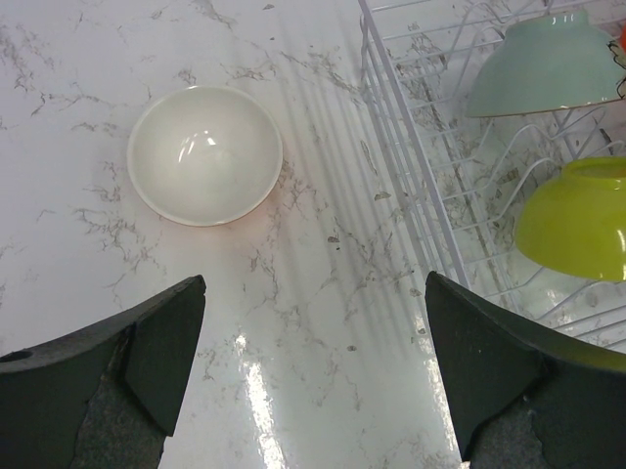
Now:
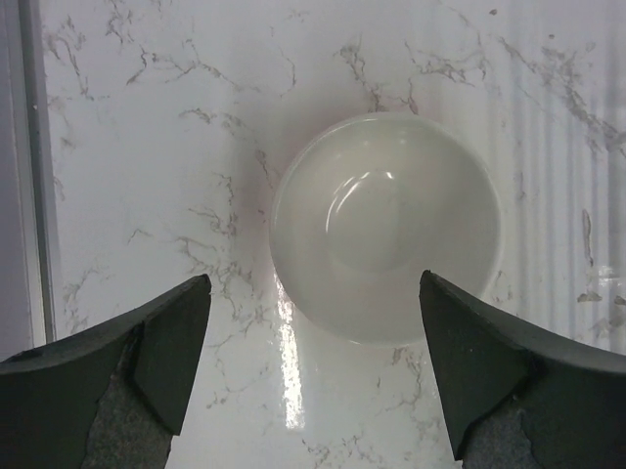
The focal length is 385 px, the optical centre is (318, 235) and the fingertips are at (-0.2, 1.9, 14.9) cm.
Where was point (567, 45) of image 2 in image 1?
[322, 49]
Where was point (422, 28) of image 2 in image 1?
[229, 54]
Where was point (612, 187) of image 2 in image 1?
[374, 123]
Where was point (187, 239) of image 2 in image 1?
[83, 210]
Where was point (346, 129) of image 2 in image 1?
[171, 99]
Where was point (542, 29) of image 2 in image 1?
[305, 43]
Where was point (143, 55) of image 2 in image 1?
[42, 96]
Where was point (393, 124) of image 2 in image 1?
[205, 92]
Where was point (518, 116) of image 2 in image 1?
[303, 93]
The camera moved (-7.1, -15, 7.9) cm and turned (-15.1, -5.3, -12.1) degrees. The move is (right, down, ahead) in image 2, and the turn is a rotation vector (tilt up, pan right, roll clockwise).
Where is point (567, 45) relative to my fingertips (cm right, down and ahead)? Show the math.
Same point in image 1: (322, 49)
Lens distortion: small
Corrected for the turn = (322, 49) rotated by (15.1, 5.3, 12.1) degrees = (421, -90)
Parallax in x = 421 - 567 = -146 px
Pixels from centre = 421 - 318 = 103 px
Depth = (focal length * move right - pixels from centre * move ahead) / parallax = (385 * (-7.1) - 103 * 7.9) / (-146) = (-2733.5 - 813.7) / (-146) = -3547.2 / (-146) = 24.3 cm
Right of the camera ≈ 16.0 cm
Down from the camera ≈ -12.3 cm
From the fingertips = (right, down, depth) - fingertips = (16.0, -12.3, 24.3) - (-0.2, 1.9, 14.9) = (16.2, -14.2, 9.4) cm
If I closed now, would that point be between the fingertips? no
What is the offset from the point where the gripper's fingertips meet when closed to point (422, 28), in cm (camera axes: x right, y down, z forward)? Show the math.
Same point in image 1: (229, 54)
Lens distortion: small
Corrected for the turn = (229, 54) rotated by (15.1, 5.3, 12.1) degrees = (311, -101)
Parallax in y = -101 - 28 = -129 px
Pixels from centre = -101 - 235 = -336 px
Depth = (focal length * move down - pixels from centre * move ahead) / parallax = (385 * (-15) - (-336) * 7.9) / (-129) = (-5775 - (-2654.4)) / (-129) = -3120.6 / (-129) = 24.2 cm
Right of the camera = (x - centre x) * depth / focal length = (422 - 318) * 24.2 / 385 = 6.5 cm
Down from the camera = (y - centre y) * depth / focal length = (28 - 235) * 24.2 / 385 = -13.0 cm
From the fingertips = (right, down, depth) - fingertips = (6.5, -13.0, 24.2) - (-0.2, 1.9, 14.9) = (6.7, -14.9, 9.3) cm
If I closed now, would that point be between the fingertips? no
